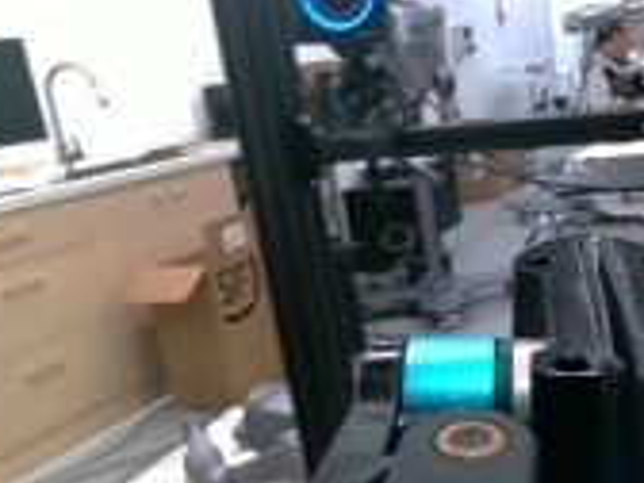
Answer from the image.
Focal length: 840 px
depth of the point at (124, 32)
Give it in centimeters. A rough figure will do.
383 centimeters.
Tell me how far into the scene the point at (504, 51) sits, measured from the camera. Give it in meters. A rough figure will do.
5.44 meters.
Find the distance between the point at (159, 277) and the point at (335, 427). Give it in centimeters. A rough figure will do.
176 centimeters.
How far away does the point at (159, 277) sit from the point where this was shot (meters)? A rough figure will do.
3.02 meters.
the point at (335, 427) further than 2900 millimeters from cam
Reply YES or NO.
NO.
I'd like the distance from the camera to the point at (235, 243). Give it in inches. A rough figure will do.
118 inches.
